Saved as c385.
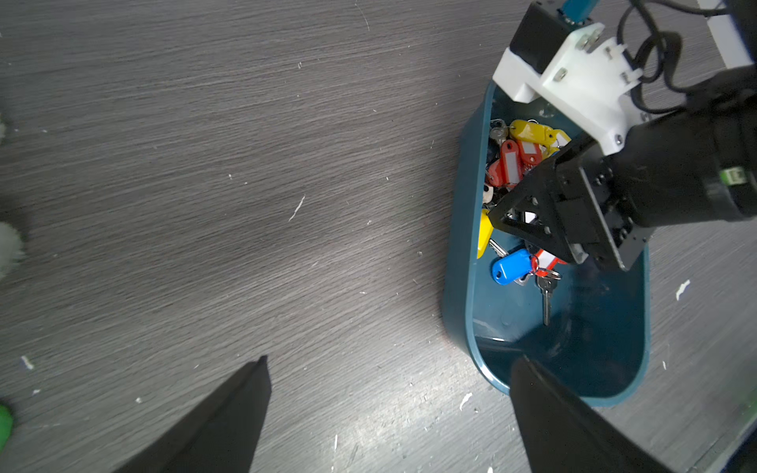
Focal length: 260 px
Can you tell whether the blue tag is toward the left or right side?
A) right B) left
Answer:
A) right
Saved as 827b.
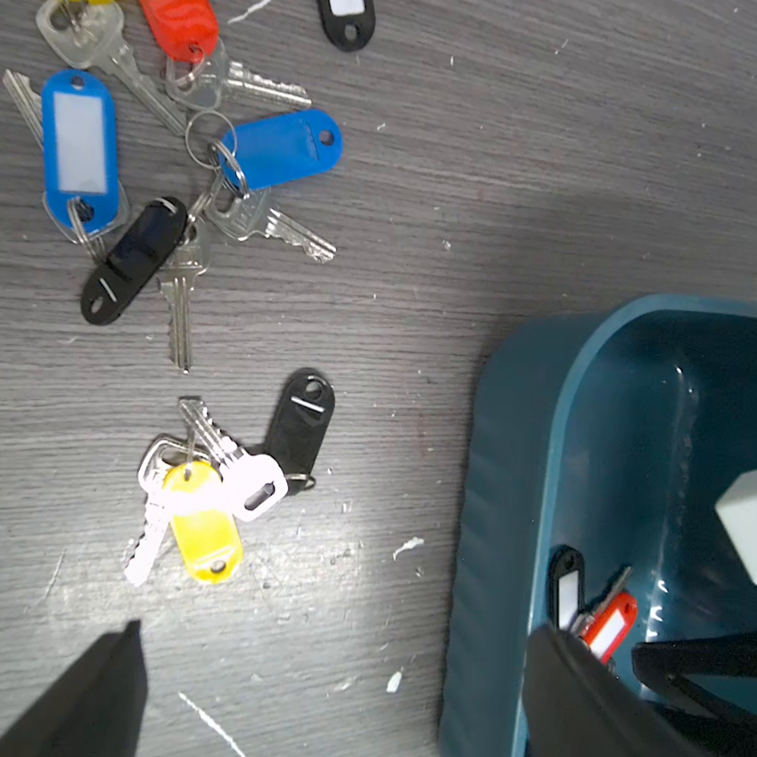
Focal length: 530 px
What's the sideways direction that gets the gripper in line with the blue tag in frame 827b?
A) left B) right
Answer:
A) left
